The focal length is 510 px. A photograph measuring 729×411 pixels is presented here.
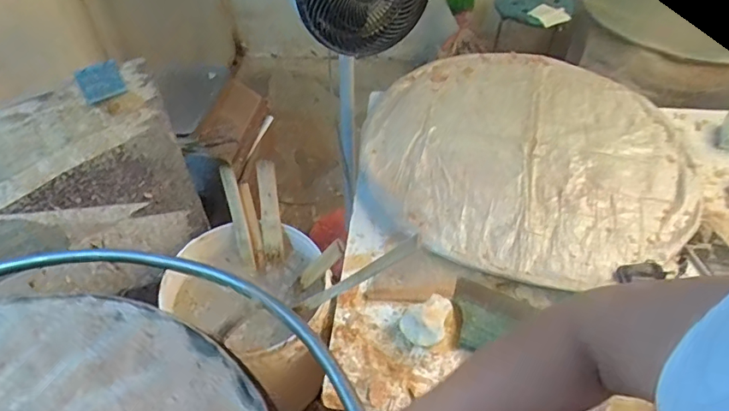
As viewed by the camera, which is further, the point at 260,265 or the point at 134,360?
the point at 260,265

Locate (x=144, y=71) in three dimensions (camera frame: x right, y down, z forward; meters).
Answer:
(-0.385, -0.234, 0.887)

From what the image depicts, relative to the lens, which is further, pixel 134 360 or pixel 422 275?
pixel 422 275

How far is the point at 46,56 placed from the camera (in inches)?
48.66

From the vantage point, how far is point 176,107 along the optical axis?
1.467m

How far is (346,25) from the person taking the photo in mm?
1010

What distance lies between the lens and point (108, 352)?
1.919 ft

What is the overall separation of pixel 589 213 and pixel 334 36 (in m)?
0.598

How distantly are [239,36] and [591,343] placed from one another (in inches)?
102.56

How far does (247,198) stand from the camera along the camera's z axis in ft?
3.070

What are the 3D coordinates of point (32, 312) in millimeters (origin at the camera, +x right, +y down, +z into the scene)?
(-408, 132, 623)

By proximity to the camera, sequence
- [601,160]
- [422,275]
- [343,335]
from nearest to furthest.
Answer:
[343,335] < [422,275] < [601,160]

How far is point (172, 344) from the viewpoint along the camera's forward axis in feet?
1.938

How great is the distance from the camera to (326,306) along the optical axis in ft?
2.780

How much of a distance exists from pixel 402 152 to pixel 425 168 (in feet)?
0.300

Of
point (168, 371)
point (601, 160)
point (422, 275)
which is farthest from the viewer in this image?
point (601, 160)

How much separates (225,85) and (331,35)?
1.774ft

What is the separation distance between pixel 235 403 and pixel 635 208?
0.774 m

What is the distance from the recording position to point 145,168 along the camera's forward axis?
958 mm

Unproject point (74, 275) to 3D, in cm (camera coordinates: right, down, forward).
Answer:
(-55.4, 13.3, 97.0)

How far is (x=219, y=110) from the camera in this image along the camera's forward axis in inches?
56.66

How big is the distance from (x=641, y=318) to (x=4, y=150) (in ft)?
2.922
